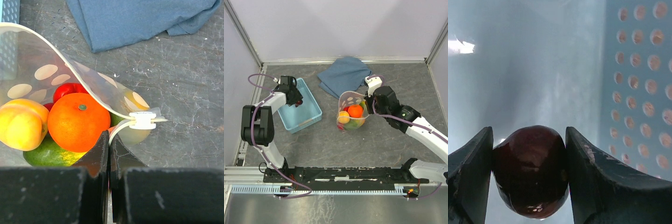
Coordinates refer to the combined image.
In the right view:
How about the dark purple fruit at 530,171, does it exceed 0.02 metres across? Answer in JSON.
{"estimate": true}
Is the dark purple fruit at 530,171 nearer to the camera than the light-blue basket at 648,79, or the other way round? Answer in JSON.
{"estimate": "dark purple fruit"}
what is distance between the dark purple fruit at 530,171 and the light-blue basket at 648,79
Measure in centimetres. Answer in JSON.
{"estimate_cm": 9.3}
